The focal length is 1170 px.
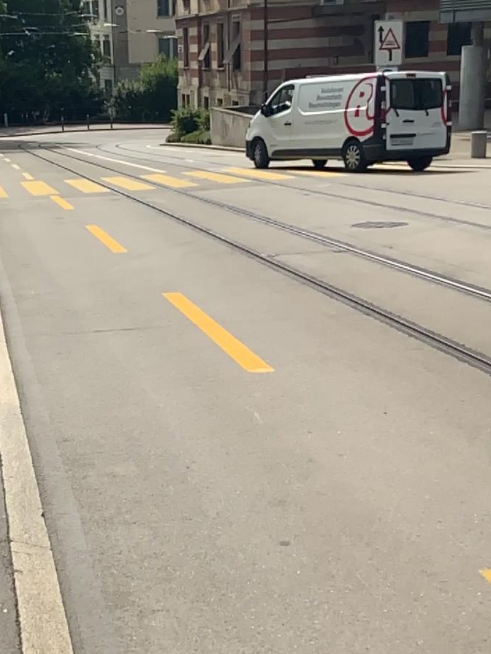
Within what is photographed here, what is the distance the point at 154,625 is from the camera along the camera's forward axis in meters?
3.37

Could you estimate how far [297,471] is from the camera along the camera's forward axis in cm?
463

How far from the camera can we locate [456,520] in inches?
163

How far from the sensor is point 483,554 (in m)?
3.89

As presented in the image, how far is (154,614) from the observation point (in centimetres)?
344

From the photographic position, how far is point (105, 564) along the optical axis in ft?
12.4

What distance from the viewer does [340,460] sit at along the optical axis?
472cm
